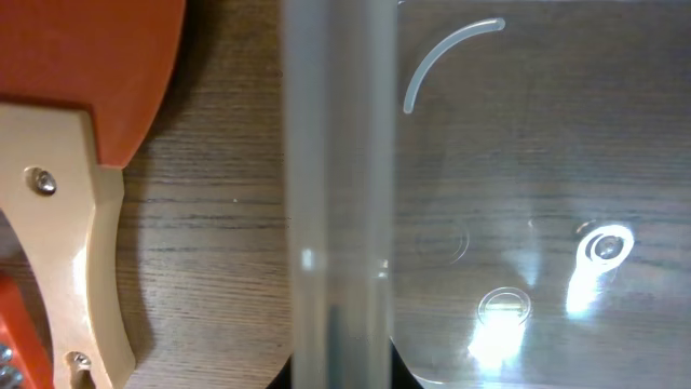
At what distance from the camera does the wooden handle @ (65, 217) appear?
around 11.9 cm
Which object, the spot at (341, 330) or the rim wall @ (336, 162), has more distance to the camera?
the spot at (341, 330)
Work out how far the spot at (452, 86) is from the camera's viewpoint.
around 11.4 cm
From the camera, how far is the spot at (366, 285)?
around 14.1 cm
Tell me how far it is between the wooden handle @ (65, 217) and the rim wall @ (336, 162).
around 9.5 cm
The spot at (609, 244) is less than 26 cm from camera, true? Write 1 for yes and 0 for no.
1
